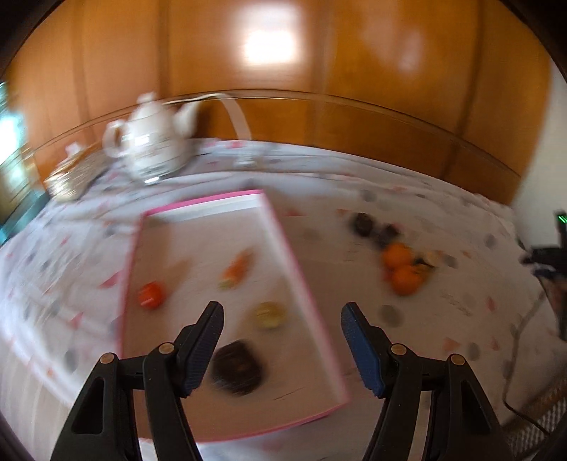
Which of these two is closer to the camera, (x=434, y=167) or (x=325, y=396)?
(x=325, y=396)

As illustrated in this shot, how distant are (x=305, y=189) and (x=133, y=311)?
1.075 feet

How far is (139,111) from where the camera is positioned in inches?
12.54

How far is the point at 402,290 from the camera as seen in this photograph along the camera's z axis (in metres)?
0.238

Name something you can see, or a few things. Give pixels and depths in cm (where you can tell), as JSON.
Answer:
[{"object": "tissue box", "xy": [71, 173]}, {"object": "small carrot", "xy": [237, 268], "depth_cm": 23.5}, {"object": "yellowish round fruit", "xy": [269, 314], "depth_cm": 19.5}, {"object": "pink-rimmed tray", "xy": [283, 240], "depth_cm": 25.2}, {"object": "dark round fruit", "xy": [237, 369], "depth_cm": 15.1}, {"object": "white teapot", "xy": [152, 141], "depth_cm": 34.2}]

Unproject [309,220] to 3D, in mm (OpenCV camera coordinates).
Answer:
(42, -42, 335)

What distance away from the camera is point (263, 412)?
14.7cm

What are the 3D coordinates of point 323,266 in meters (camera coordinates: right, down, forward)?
(0.052, 0.025, 0.272)

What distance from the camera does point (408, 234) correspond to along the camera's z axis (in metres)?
0.337

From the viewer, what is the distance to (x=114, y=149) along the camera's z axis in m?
0.365

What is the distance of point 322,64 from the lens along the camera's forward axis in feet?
1.113

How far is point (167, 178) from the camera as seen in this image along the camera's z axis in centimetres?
40.7

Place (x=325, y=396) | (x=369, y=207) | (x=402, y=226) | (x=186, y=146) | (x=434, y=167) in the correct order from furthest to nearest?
(x=434, y=167)
(x=186, y=146)
(x=369, y=207)
(x=402, y=226)
(x=325, y=396)

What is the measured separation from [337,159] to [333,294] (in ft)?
1.110

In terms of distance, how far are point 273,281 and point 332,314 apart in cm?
7.7

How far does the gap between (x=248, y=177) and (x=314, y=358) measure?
0.981ft

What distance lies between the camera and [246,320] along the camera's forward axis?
0.689 ft

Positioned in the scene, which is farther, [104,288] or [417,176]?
[417,176]
